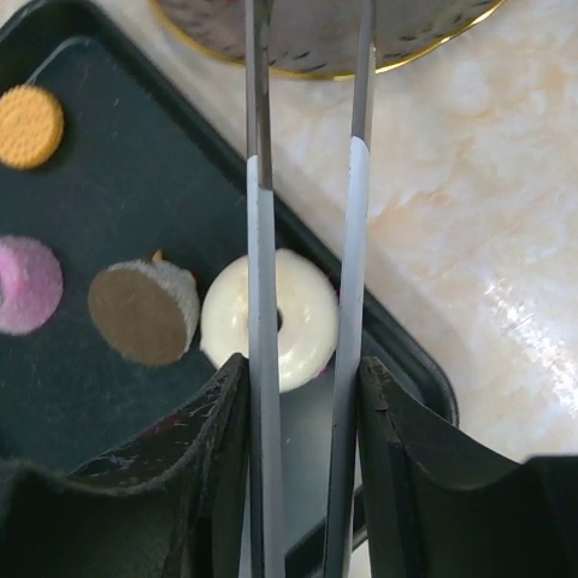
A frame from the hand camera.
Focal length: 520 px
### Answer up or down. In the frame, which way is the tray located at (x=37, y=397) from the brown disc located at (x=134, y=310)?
Down.

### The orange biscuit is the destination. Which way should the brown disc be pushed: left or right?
Left.

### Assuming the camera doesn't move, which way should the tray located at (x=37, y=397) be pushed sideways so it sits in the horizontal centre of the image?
Right.

